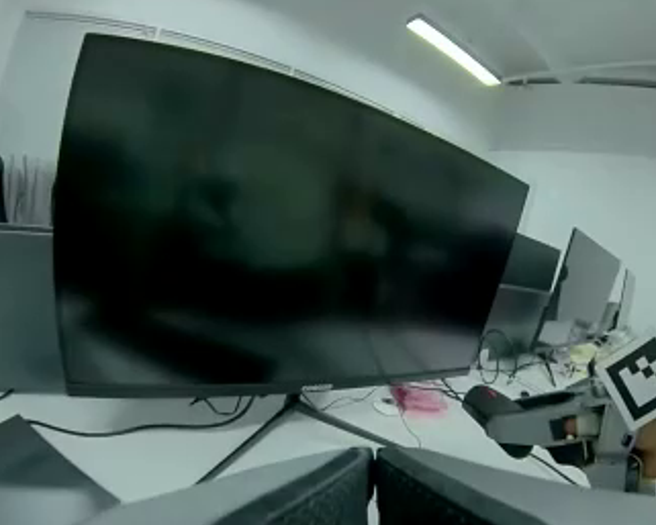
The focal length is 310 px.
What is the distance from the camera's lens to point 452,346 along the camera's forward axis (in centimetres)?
48.6

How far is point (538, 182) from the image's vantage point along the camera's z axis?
10.927 ft

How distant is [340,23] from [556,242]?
3.42m

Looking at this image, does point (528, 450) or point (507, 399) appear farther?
point (507, 399)

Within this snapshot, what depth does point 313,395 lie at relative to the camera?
563 millimetres

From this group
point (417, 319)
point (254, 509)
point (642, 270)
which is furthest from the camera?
point (642, 270)

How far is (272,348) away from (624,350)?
36.6 cm

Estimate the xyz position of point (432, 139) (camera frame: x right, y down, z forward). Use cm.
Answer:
(13.0, -16.1, 37.2)

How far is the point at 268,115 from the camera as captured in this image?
0.30 meters

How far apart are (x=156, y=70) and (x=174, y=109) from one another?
0.137 feet

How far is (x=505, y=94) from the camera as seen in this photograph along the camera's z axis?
12.433 ft

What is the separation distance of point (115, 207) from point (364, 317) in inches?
12.23

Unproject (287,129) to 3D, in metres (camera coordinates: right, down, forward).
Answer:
(-0.043, -0.136, 0.311)

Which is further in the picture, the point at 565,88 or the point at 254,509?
the point at 565,88

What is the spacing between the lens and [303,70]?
2.85 metres

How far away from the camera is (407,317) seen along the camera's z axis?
430 mm

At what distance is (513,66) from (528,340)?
157.42 inches

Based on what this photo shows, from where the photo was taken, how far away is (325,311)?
380mm

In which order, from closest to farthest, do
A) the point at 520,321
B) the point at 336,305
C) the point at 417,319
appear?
the point at 336,305 → the point at 417,319 → the point at 520,321

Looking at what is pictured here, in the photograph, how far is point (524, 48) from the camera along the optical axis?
2846 mm

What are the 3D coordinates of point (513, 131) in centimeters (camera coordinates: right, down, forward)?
(248.2, -187.7, 366.0)

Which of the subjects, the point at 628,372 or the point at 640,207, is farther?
the point at 640,207

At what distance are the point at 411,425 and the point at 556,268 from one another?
1305 millimetres
